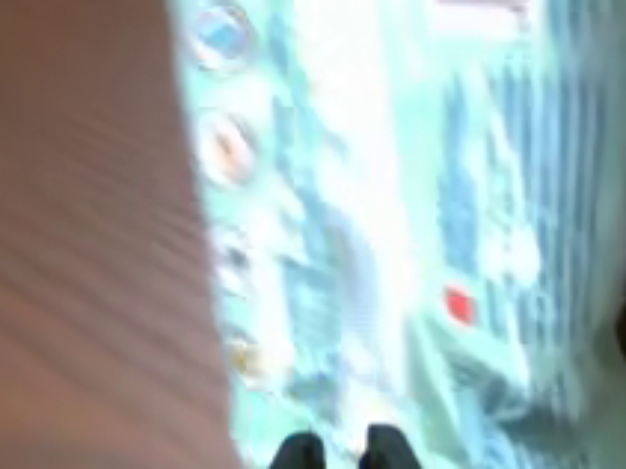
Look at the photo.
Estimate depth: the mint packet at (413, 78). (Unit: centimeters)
~13.7 centimeters.
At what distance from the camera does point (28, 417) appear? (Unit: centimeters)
~22.9 centimeters.
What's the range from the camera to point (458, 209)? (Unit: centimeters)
~14.3 centimeters.
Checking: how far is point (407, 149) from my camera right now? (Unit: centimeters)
~14.3 centimeters.
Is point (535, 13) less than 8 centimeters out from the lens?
No.
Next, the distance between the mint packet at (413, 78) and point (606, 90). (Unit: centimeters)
~2.7 centimeters.
